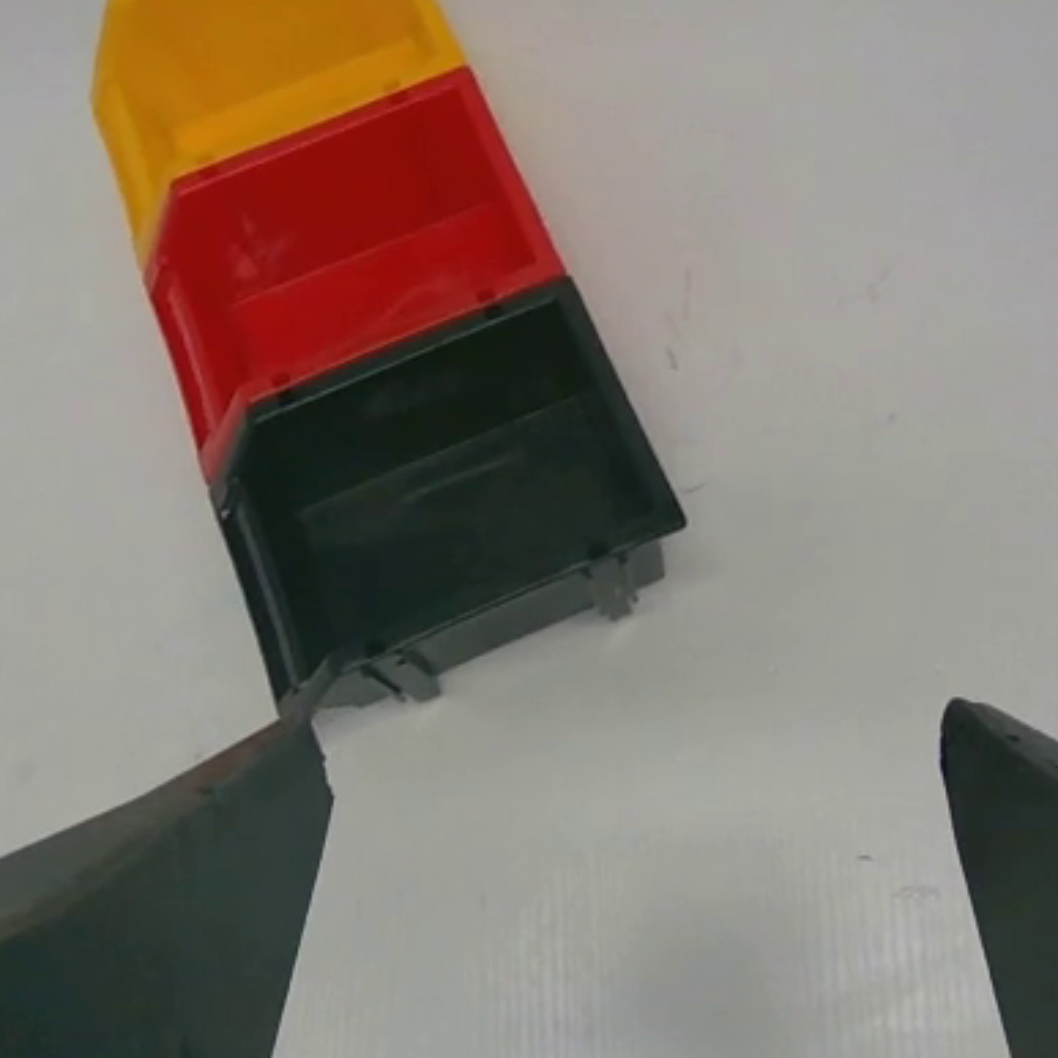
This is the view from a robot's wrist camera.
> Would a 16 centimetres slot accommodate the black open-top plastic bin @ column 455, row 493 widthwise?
yes
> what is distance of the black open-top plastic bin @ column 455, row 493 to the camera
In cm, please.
48.0 centimetres
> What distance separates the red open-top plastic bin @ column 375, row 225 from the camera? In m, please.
0.514 metres
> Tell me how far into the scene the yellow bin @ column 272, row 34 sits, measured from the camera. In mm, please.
536 millimetres
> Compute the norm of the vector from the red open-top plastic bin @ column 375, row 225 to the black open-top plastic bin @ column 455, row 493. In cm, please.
14.5 centimetres
